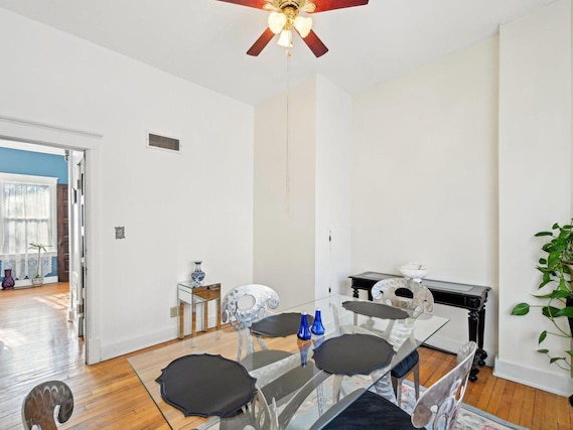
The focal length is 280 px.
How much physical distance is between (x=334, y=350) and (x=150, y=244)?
241cm

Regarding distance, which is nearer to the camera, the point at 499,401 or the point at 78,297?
the point at 499,401

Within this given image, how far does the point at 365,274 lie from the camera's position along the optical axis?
3505 millimetres

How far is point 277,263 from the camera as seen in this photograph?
151 inches

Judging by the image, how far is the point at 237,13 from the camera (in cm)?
239

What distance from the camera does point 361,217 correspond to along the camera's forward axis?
12.6 feet

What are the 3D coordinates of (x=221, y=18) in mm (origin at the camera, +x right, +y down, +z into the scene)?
(-577, -1714, 2449)

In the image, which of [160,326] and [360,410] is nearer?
[360,410]

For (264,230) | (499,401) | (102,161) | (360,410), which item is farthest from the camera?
(264,230)

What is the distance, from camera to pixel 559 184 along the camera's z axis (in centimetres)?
241

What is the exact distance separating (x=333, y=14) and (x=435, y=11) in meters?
0.85

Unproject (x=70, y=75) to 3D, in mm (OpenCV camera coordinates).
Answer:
(-2045, -1324, 2584)

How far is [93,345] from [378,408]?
268 centimetres

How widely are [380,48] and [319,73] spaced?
0.70 m

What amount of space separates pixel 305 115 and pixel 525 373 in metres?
3.27

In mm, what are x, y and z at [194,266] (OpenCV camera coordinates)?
(-1167, 651, 3529)

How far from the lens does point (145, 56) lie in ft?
9.67

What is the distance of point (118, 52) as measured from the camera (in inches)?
113

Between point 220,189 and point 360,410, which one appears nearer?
point 360,410

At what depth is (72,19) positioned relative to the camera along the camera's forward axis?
2.38 metres

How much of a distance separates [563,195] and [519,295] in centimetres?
89

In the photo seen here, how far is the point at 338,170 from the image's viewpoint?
12.3 ft

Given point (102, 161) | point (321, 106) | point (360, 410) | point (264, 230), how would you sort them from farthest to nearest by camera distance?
point (264, 230)
point (321, 106)
point (102, 161)
point (360, 410)
